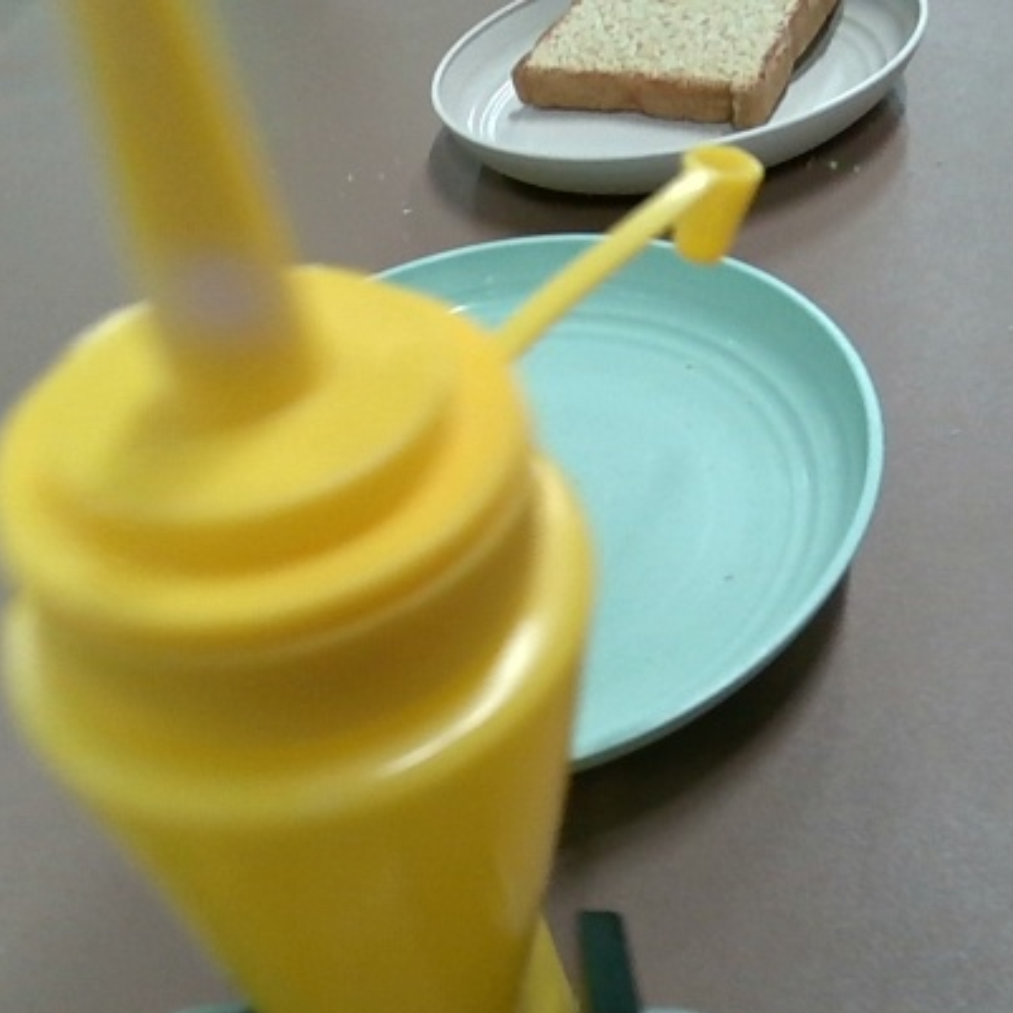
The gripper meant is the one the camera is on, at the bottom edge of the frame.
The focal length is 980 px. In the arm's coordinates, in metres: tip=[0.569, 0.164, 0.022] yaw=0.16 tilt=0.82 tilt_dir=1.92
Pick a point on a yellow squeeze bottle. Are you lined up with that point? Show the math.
Yellow squeeze bottle: pixel (289, 541)
Going straight down, the gripper lands at: (464, 966)
Gap right in the image ≈ 0.019 m (as if seen from straight overhead; perspective puts the point's pixel left of the landing spot)
Gap up in the image ≈ -0.014 m (as if seen from straight overhead; perspective puts the point's pixel above the landing spot)
Image right, in the arm's axes = (cos(yaw), sin(yaw)) = (cos(0.16), sin(0.16)) = (0.987, 0.159)
Image up, in the arm's axes = (-sin(yaw), cos(yaw)) = (-0.159, 0.987)
Move = gap right × image right + gap up × image up = 0.019 × (0.987, 0.159) + (-0.014) × (-0.159, 0.987) = (0.021, -0.011) m
Goal = tip + move = (0.569, 0.164) + (0.021, -0.011) = (0.590, 0.153) m
Distance to move = √(0.021² + (-0.011)²) = 0.024 m
Lined up (within 0.02 m)? 0.024 ≥ 0.02, so no
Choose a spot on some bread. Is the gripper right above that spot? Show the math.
Bread: pixel (701, 61)
Going straight down, the gripper lands at: (464, 966)
Gap right in the image ≈ 0.083 m
Gap up in the image ≈ 0.349 m
Image right, in the arm's axes = (cos(yaw), sin(yaw)) = (cos(0.16), sin(0.16)) = (0.987, 0.159)
Image up, in the arm's axes = (-sin(yaw), cos(yaw)) = (-0.159, 0.987)
Move = gap right × image right + gap up × image up = 0.083 × (0.987, 0.159) + 0.349 × (-0.159, 0.987) = (0.026, 0.358) m
Goal = tip + move = (0.569, 0.164) + (0.026, 0.358) = (0.595, 0.522) m
Distance to move = √(0.026² + 0.358²) = 0.359 m
Lined up (within 0.02 m)? 0.359 ≥ 0.02, so no
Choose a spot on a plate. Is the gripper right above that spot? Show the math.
Plate: pixel (706, 405)
Going straight down, the gripper lands at: (464, 966)
Gap right in the image ≈ 0.059 m
Gap up in the image ≈ 0.163 m
Image right, in the arm's axes = (cos(yaw), sin(yaw)) = (cos(0.16), sin(0.16)) = (0.987, 0.159)
Image up, in the arm's axes = (-sin(yaw), cos(yaw)) = (-0.159, 0.987)
Move = gap right × image right + gap up × image up = 0.059 × (0.987, 0.159) + 0.163 × (-0.159, 0.987) = (0.032, 0.170) m
Goal = tip + move = (0.569, 0.164) + (0.032, 0.170) = (0.601, 0.334) m
Distance to move = √(0.032² + 0.170²) = 0.173 m
Lined up (within 0.02 m)? 0.173 ≥ 0.02, so no
